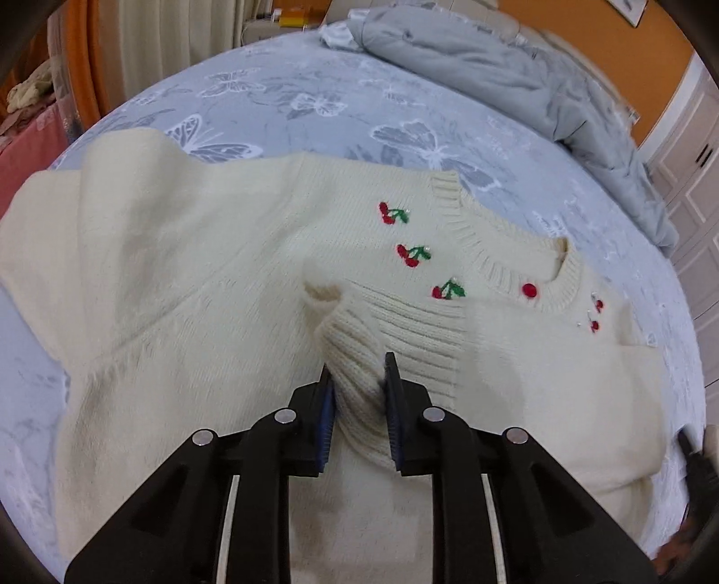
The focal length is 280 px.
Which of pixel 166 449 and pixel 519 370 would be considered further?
pixel 519 370

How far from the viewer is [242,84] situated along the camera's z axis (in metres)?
0.263

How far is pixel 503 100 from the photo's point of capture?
47.3 centimetres

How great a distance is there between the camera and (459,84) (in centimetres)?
46.5

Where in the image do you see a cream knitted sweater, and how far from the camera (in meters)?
(216, 279), 0.122 meters

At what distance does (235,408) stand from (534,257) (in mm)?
240

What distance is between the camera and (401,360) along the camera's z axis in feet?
0.417

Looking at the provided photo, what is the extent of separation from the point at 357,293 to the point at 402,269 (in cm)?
3.4

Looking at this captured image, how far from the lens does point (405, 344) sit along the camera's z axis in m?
0.132

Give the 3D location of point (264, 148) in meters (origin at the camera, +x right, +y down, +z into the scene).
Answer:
(-0.076, -0.116, 0.193)

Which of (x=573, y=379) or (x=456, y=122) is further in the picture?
(x=456, y=122)

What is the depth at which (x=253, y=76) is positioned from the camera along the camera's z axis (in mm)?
282

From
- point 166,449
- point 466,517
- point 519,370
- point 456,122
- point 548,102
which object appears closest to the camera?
point 466,517

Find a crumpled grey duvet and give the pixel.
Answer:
(517, 77)

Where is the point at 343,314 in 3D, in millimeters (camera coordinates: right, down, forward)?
(-7, 10, 125)

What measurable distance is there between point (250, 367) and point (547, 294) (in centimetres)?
21.1

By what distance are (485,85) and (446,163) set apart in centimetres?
45.7

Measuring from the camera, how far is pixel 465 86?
0.467 meters

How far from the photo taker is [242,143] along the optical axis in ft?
0.626

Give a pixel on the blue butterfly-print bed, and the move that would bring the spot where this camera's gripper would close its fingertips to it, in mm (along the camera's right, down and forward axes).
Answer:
(315, 103), offset (-48, -246, 126)
